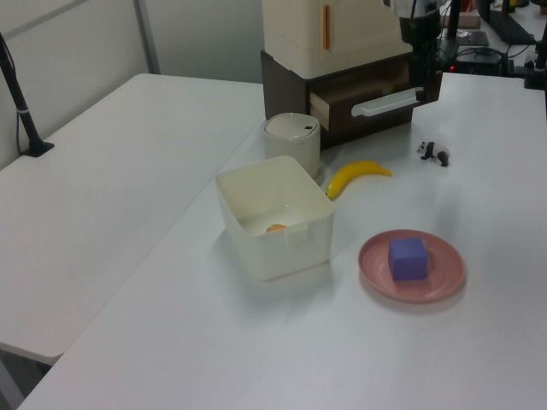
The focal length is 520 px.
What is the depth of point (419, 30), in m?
0.97
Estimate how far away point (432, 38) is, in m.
0.98
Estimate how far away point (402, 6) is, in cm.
95.2
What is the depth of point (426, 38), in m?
0.98
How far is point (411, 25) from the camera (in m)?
0.97
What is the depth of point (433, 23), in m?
0.97
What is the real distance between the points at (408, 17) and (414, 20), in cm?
1.5
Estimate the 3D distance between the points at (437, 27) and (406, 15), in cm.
6.7
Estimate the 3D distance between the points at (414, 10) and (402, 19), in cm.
4.9
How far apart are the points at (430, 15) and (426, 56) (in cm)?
7.7
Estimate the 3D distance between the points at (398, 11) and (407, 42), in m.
0.06
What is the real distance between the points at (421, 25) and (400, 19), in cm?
5.0
